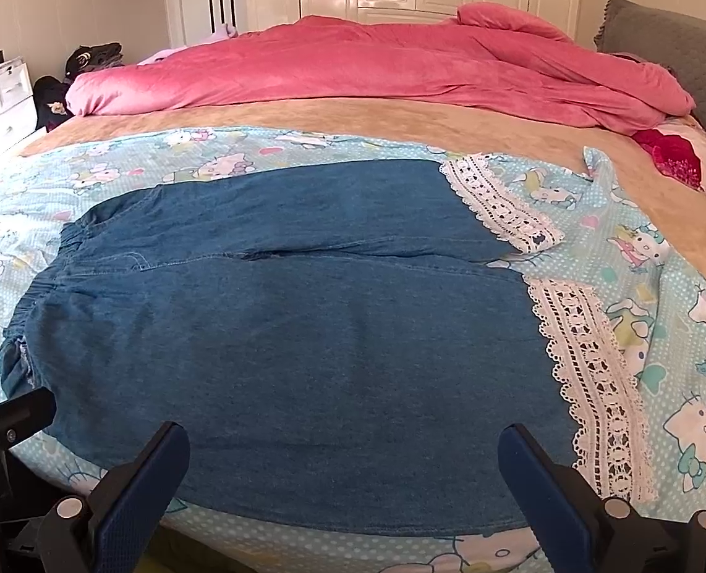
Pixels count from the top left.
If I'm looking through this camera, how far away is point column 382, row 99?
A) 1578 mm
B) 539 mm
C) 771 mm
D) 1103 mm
C)

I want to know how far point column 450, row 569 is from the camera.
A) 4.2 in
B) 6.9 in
B)

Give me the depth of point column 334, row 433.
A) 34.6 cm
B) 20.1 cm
B)

